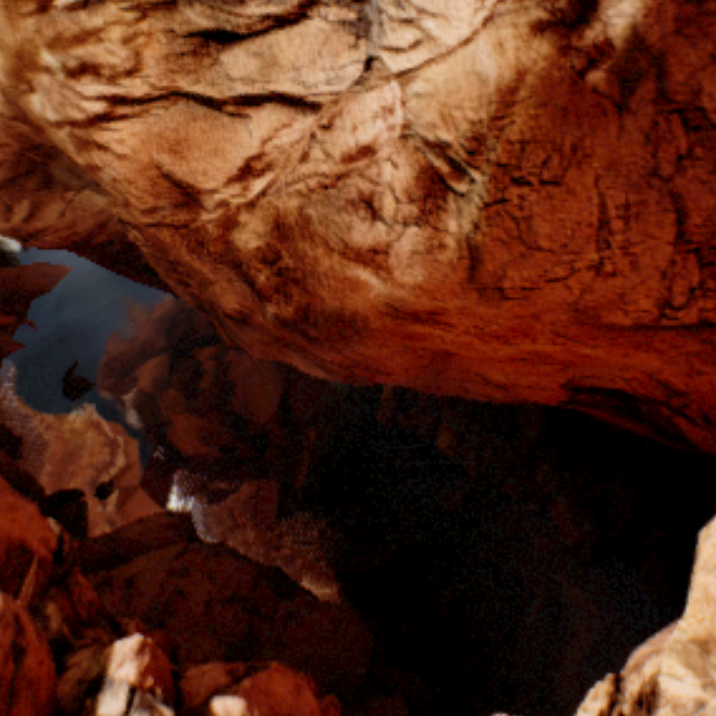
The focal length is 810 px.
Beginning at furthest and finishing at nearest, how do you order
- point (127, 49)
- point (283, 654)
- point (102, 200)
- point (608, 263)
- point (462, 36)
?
point (283, 654), point (102, 200), point (127, 49), point (608, 263), point (462, 36)

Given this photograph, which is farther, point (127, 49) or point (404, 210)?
point (127, 49)

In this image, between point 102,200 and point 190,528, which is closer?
point 102,200

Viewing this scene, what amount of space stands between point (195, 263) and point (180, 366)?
23.4m

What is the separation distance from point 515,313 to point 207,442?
76.2 feet

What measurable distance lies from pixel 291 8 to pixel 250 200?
3.82m

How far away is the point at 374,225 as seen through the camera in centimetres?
1474

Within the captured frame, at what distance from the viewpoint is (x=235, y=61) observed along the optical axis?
48.8ft

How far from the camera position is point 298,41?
14480 mm

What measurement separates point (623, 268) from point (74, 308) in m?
36.8

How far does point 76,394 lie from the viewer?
38809mm

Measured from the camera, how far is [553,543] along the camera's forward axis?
30824 mm

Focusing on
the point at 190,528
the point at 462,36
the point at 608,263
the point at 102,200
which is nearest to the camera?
the point at 462,36

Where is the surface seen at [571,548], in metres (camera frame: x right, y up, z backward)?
(7.28, -6.22, -30.41)

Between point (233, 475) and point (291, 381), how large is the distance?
5987 mm

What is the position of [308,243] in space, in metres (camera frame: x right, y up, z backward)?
(-0.98, 2.31, -15.63)

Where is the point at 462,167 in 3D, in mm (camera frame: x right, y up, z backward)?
(1800, 3349, -13741)

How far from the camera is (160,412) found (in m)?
37.6

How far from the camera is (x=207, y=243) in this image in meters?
16.6

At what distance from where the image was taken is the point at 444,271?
47.7ft

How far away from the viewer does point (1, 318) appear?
43431 millimetres

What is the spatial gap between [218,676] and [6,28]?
13618mm
